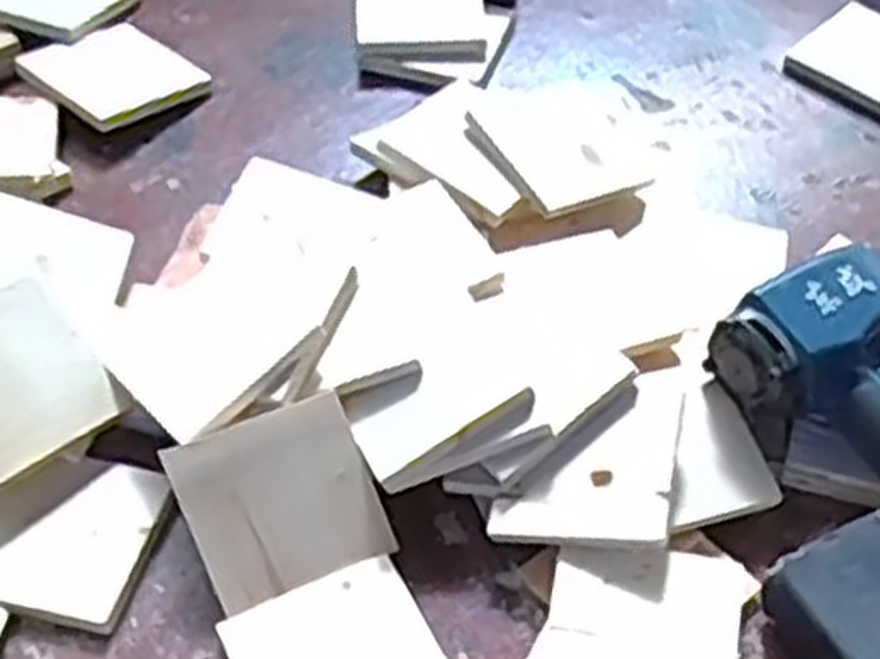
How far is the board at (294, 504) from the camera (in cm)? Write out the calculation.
Edges: (192, 541), (370, 471)
True size ~ 9.4 cm
Size in pixels = sqrt((370 - 192)**2 + (541 - 471)**2) = 191 px
Focal length ~ 1190 px
Distance from the camera = focal length * true size / size in pixels = 1190 * 9.4 / 191 = 58.6 cm
